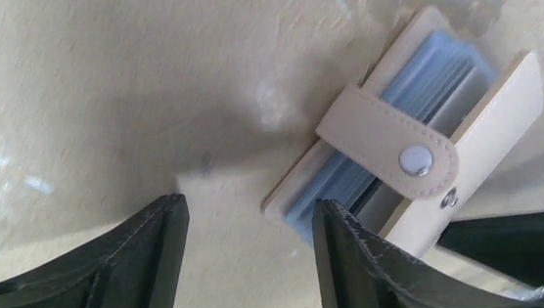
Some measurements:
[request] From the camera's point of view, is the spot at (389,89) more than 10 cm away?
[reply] yes
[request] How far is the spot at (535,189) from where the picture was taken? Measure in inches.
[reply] 9.7 in
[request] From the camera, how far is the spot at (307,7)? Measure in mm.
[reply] 140 mm
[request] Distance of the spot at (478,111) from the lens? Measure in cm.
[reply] 13.4 cm
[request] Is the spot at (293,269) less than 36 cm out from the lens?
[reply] yes
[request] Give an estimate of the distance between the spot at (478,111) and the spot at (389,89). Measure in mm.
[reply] 34 mm
